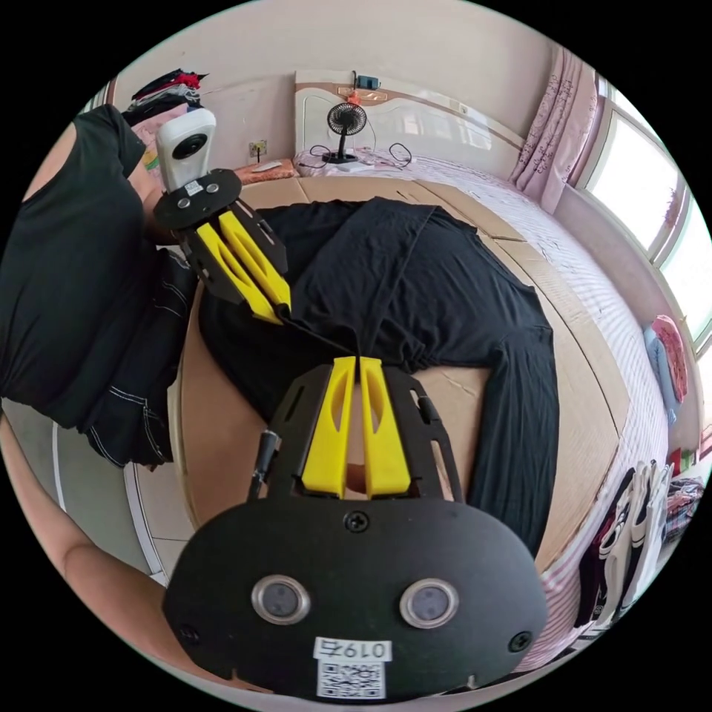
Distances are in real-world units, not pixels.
**Question:** How far do you reckon point 210,389 is from point 510,233?
**Answer:** 120.2 centimetres

**Question:** For this image, is the camera closer to point 185,409 or not, when compared with point 526,413? True or false?
**Answer:** true

**Question:** camera-to-point 497,231 minus camera-to-point 210,389?
**Answer:** 40.9 centimetres

